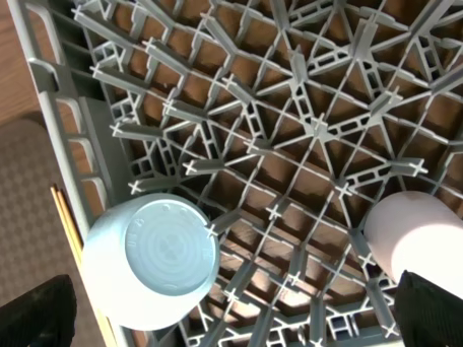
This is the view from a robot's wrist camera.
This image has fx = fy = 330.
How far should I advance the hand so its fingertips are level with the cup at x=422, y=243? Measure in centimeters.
About 10.4 centimeters.

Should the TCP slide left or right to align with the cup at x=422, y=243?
Right.

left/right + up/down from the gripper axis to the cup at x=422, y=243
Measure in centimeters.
11.8 centimeters right, 5.3 centimeters down.

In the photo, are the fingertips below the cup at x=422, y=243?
Yes.

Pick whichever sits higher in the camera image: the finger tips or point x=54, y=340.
The finger tips.

